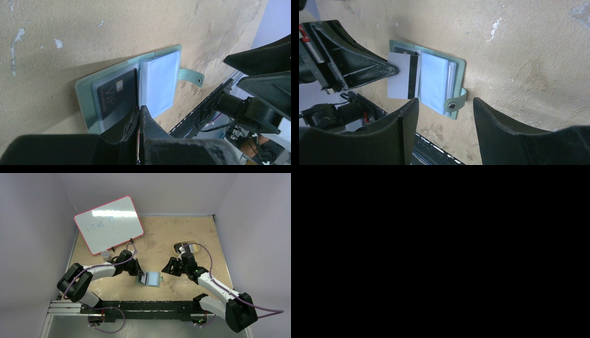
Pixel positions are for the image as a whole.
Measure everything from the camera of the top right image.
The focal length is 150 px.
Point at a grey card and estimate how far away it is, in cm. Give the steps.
Position in the image: (402, 80)
Opposite edges: (403, 98), (404, 53)
Span in pixels = √((404 − 403)² + (98 − 53)²) = 45 px
Actual span ≈ 8.0 cm
Depth = focal length × actual span / span in pixels = 150 × 8.0 / 45 = 26.7 cm
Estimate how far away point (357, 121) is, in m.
0.54
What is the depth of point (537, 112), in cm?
16.6
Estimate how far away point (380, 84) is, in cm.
38.6
